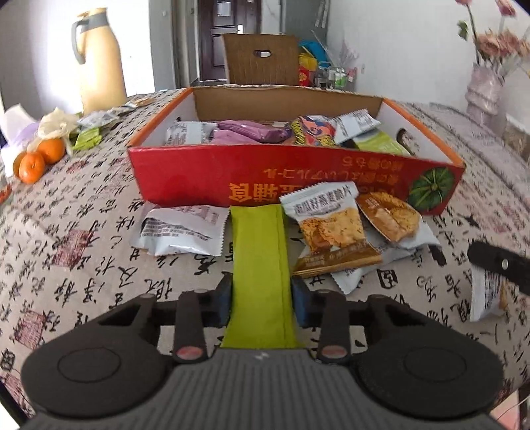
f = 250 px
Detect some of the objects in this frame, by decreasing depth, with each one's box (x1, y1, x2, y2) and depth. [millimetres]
1. brown wooden chair: [222, 34, 299, 86], 1012 mm
2. yellow thermos jug: [72, 8, 127, 115], 394 mm
3. green snack packet: [73, 128, 102, 151], 336 mm
4. purple snack packet: [218, 120, 290, 143], 286 mm
5. white snack packet: [333, 109, 381, 145], 270 mm
6. white snack packet: [165, 121, 218, 146], 258 mm
7. purple snack packet: [210, 129, 261, 145], 246 mm
8. green snack packet: [353, 129, 410, 155], 243 mm
9. red cardboard box: [129, 86, 465, 215], 199 mm
10. oatmeal snack packet: [280, 182, 382, 277], 185 mm
11. white snack packet: [131, 202, 229, 256], 184 mm
12. white snack packet: [396, 218, 441, 250], 175 mm
13. oatmeal snack packet: [357, 192, 421, 242], 173 mm
14. white snack packet: [331, 225, 415, 295], 165 mm
15. green snack packet: [222, 205, 300, 349], 125 mm

